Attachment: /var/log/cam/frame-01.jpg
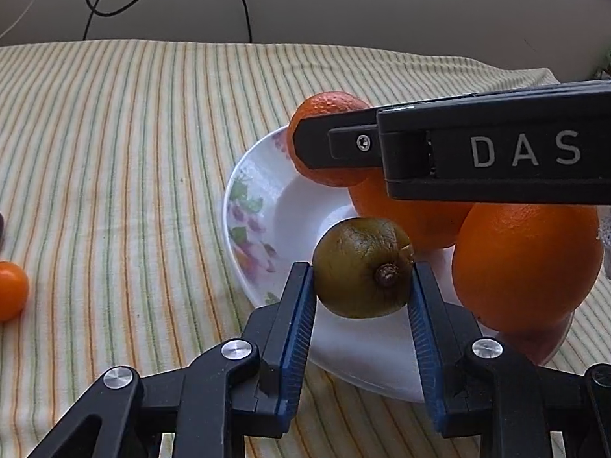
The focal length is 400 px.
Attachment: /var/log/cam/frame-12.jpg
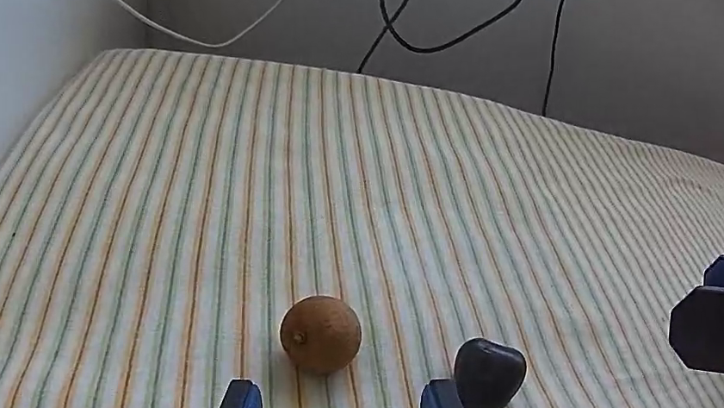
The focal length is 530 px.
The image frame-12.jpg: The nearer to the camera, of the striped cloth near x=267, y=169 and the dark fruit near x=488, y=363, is the dark fruit.
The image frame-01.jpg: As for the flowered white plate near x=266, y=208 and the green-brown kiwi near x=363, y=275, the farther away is the flowered white plate.
